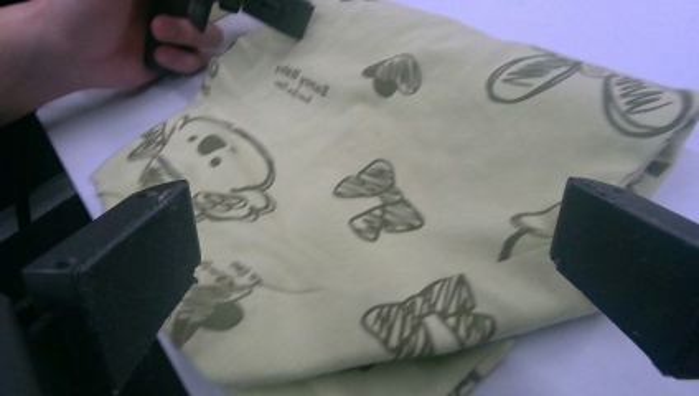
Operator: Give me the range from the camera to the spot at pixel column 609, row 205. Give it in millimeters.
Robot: 73 mm
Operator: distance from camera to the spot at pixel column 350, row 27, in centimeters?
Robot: 22 cm
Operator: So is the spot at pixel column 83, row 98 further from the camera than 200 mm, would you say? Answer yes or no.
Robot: Yes
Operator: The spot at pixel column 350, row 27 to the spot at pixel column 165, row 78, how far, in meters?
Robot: 0.18 m
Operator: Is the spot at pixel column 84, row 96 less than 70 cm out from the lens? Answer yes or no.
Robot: Yes
